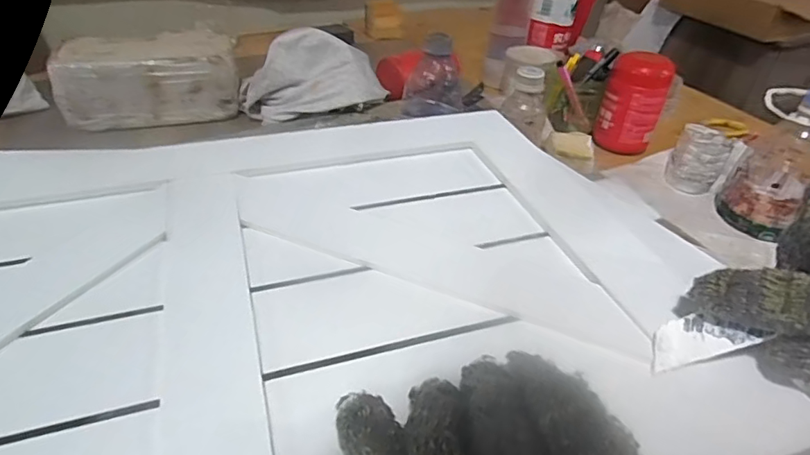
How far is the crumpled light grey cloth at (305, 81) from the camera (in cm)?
73.7
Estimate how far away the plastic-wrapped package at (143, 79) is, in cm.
75.3
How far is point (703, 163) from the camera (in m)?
0.660
